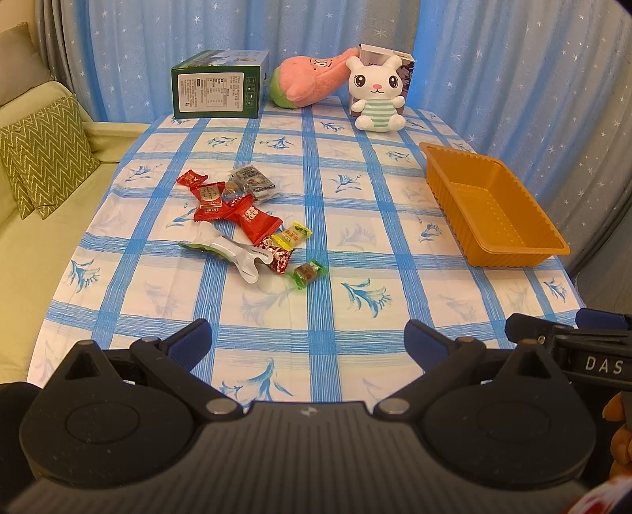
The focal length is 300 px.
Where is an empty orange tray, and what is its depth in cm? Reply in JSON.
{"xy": [494, 206], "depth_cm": 50.8}
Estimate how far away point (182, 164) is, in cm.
47.3
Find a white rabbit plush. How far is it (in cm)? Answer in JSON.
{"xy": [377, 95], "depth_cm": 58.0}
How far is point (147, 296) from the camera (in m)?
0.297
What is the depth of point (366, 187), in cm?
48.7
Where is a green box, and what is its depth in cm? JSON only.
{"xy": [217, 85], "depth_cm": 55.7}
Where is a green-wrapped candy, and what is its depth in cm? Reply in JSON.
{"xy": [306, 273], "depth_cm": 33.2}
